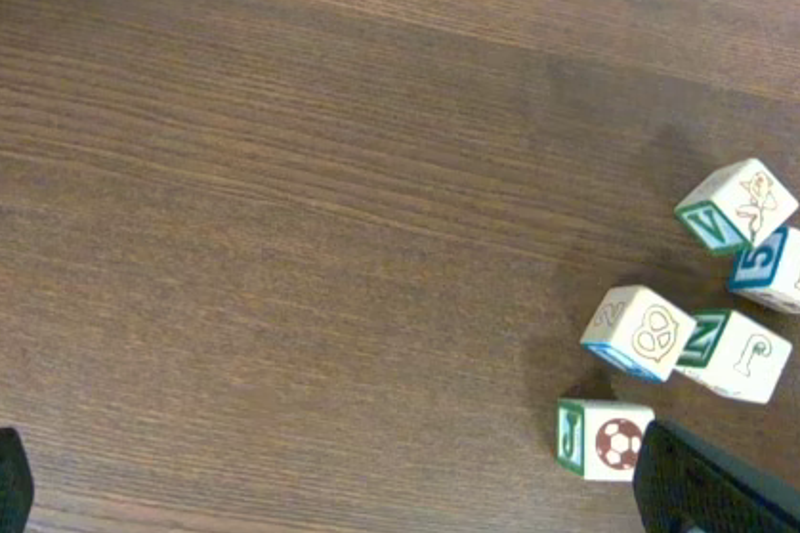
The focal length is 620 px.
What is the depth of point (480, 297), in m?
0.29
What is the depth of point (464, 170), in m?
0.30
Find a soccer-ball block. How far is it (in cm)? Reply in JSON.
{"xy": [600, 426], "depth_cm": 25.9}
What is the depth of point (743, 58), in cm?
32.0
